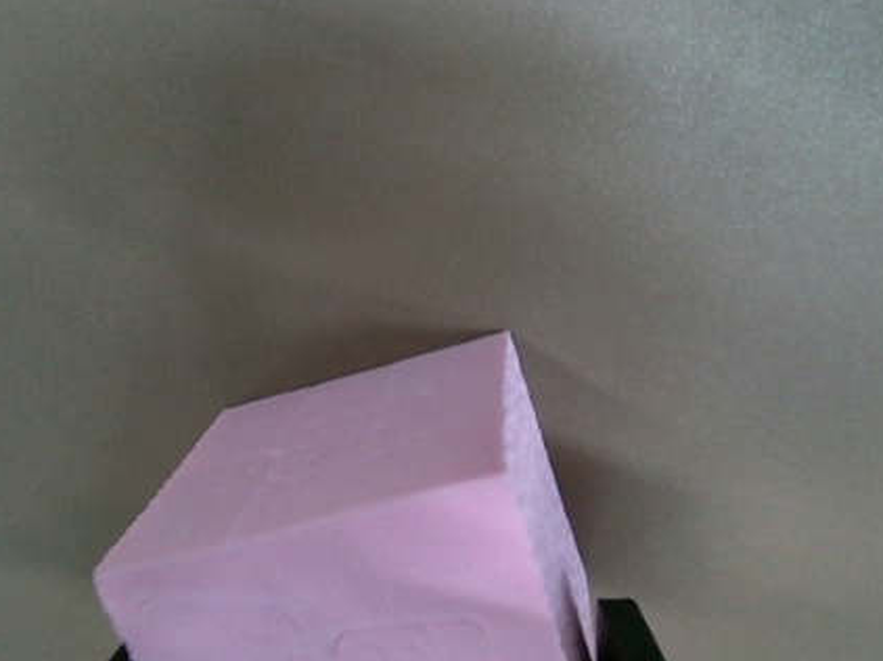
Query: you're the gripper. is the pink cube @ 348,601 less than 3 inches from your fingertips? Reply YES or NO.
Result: YES
